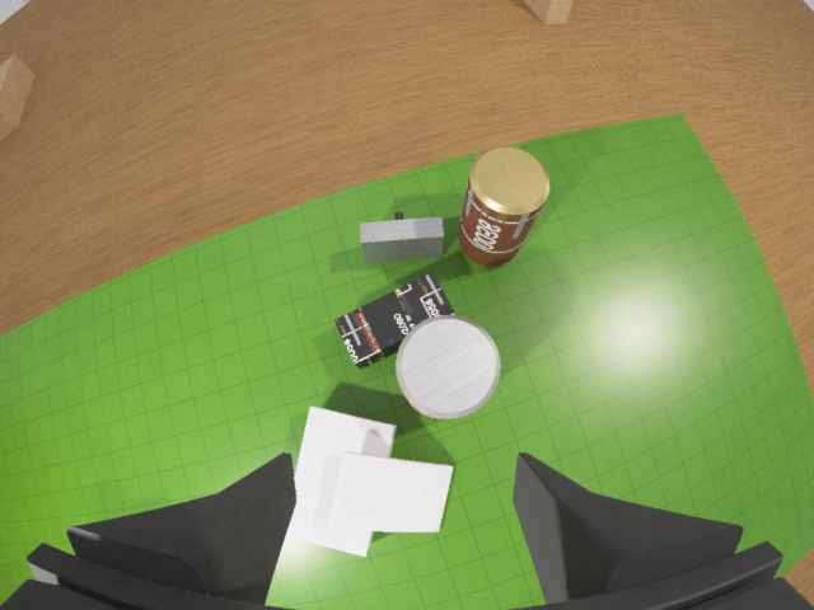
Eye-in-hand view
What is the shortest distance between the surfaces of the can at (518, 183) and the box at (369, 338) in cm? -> 4.8
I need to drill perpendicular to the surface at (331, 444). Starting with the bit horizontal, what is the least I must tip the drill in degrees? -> 90
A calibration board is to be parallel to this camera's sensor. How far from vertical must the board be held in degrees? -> 74
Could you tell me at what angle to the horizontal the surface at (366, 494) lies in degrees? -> 37
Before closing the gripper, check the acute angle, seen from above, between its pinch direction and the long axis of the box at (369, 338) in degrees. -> 26
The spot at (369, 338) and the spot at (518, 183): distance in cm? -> 18.0
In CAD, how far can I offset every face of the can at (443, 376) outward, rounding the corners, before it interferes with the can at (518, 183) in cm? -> 8.5
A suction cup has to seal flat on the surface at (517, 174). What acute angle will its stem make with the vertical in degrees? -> 0
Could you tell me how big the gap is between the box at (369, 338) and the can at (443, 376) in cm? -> 0.6
